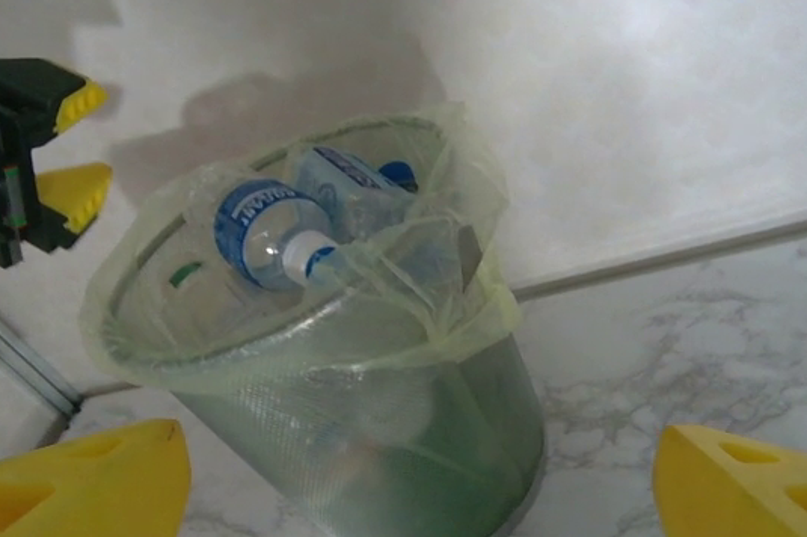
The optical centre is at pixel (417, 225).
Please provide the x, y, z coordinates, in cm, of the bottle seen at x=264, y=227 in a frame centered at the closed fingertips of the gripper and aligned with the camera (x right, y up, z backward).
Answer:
(-8.9, 3.5, -25.0)
